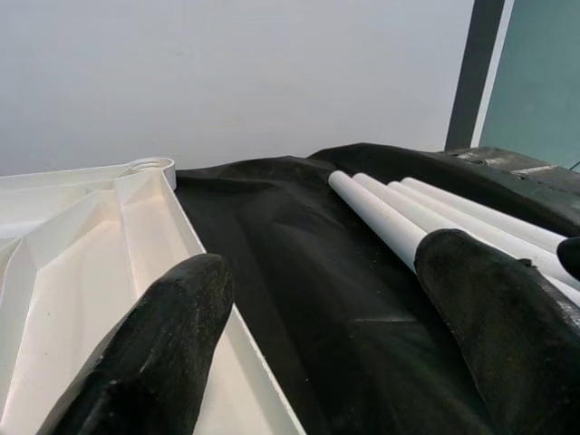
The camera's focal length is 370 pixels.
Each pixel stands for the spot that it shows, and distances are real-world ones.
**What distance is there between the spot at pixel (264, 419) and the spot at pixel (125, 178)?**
~9.7 inches

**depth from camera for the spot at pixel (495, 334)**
~2.8 inches

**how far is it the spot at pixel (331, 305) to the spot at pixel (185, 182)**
~9.3 inches

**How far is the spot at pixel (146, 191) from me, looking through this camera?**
~13.6 inches

